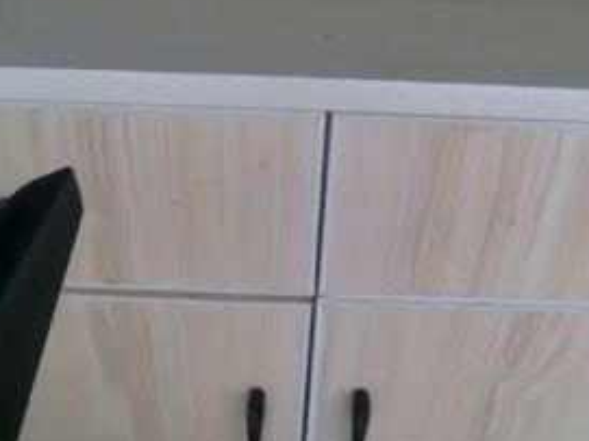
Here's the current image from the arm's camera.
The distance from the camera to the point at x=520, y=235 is 41.3 cm.
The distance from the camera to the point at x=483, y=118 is 36.2 cm.
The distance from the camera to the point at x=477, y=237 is 41.4 cm.
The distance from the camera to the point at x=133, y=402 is 51.1 cm.
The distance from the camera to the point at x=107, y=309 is 44.9 cm.
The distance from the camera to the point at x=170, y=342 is 46.8 cm.
